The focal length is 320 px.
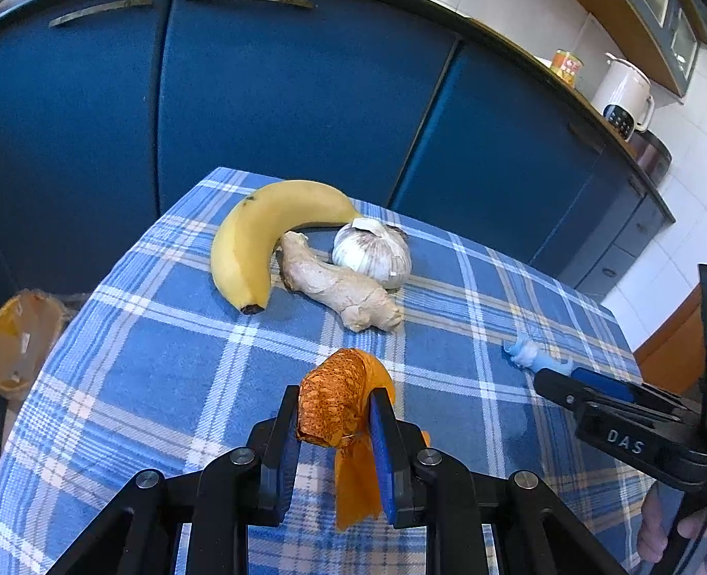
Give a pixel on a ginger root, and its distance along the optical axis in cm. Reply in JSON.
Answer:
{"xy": [342, 291], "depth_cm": 18.3}

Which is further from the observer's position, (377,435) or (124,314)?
(124,314)

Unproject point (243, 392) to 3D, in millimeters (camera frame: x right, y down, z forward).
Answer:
(-52, 49, 139)

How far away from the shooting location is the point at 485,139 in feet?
1.54

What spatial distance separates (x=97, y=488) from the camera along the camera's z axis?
80 millimetres

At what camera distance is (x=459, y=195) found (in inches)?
21.75

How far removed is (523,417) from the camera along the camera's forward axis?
7.00 inches

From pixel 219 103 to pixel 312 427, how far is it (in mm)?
408

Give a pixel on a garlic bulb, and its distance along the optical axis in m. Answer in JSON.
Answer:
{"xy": [373, 255], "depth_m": 0.200}

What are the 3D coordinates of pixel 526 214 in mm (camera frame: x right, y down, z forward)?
(388, -169, 627)

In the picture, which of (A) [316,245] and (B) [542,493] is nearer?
(B) [542,493]

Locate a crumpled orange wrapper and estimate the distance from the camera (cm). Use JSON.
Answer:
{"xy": [334, 404], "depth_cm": 9.9}

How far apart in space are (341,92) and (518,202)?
0.43 metres

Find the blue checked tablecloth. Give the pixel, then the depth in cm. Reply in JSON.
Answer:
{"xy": [166, 373], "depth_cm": 13.1}

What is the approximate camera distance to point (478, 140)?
46.9 centimetres

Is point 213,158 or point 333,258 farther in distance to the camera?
point 213,158

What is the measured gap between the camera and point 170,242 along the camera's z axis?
19.4 cm

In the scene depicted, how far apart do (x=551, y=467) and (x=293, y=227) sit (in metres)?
0.24

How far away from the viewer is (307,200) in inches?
8.88

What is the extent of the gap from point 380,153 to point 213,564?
49.7cm

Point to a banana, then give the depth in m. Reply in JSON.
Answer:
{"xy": [254, 239], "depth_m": 0.179}

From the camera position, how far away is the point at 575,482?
0.489 feet
